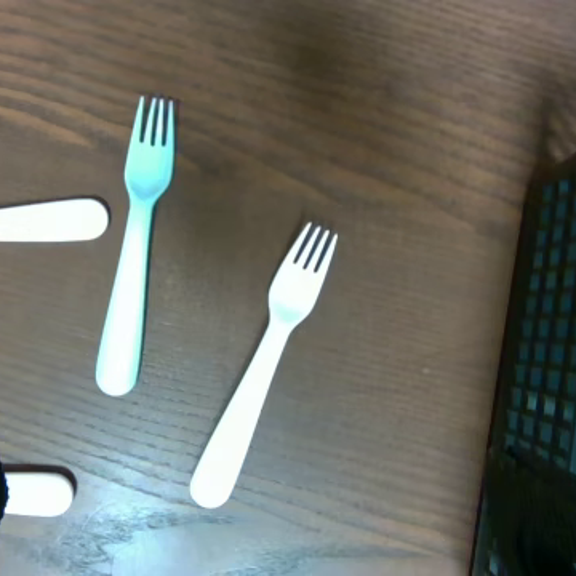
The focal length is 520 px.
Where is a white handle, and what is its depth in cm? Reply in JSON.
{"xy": [223, 458], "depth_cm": 28.1}
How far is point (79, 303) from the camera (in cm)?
28.3
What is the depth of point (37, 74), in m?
0.289
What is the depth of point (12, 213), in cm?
28.0
